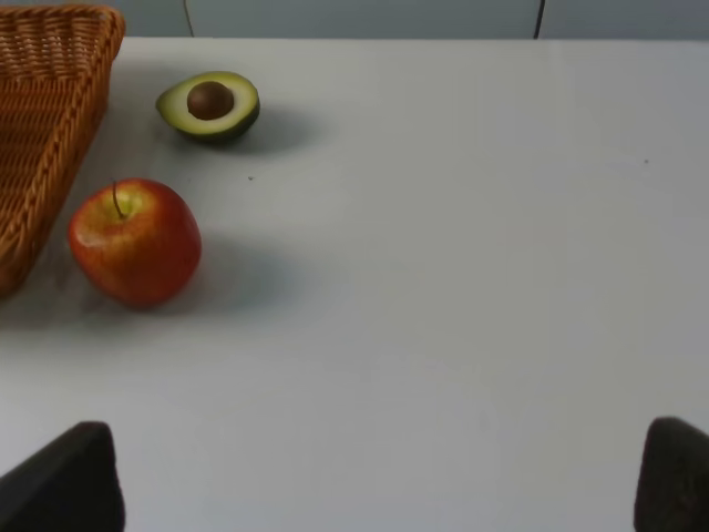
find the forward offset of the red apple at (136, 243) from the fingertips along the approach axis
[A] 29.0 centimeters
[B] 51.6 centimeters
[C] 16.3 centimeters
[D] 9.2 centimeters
[A]
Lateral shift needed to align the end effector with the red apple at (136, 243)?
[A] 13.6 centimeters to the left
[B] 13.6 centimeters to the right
[A]
